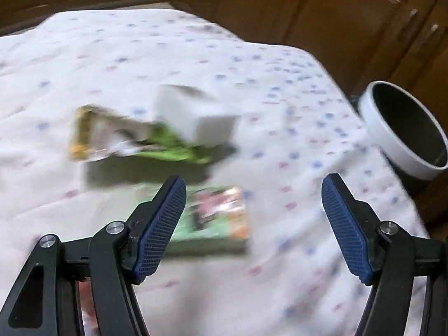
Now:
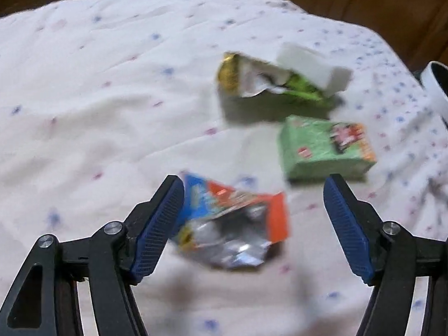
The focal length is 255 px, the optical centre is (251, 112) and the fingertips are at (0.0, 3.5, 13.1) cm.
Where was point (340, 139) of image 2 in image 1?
[204, 209]
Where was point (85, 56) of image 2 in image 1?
out of view
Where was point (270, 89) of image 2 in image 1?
[120, 150]
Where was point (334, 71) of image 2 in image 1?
[202, 122]
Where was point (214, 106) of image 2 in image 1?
[78, 165]
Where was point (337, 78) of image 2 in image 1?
[210, 129]
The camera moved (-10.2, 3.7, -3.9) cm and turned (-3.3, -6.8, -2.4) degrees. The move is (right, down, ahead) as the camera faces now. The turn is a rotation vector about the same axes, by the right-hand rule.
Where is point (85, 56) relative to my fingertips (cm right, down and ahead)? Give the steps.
In image 1: out of view, so can't triangulate
Depth ≈ 25.1 cm
Right of the camera ≈ -19.8 cm
Down from the camera ≈ -6.7 cm
From the fingertips = (right, down, depth) − fingertips = (-19.8, -6.7, 25.1) − (0.0, 3.5, 13.1) = (-19.8, -10.2, 12.0) cm
If I closed now, would that point be between the fingertips? no
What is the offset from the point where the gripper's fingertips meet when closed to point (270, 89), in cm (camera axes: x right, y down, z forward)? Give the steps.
In image 1: (120, 150)
Lens distortion: too large to triangulate
Depth ≈ 23.6 cm
Right of the camera = (x − centre x) × depth / focal length = (270 − 251) × 23.6 / 255 = 1.8 cm
Down from the camera = (y − centre y) × depth / focal length = (89 − 112) × 23.6 / 255 = -2.1 cm
From the fingertips = (right, down, depth) − fingertips = (1.8, -2.1, 23.6) − (0.0, 3.5, 13.1) = (1.8, -5.6, 10.5) cm
If I closed now, would that point be between the fingertips? no
